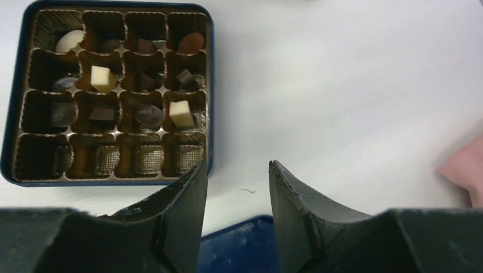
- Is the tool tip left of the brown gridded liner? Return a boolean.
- False
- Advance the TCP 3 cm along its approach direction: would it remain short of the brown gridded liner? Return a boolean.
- True
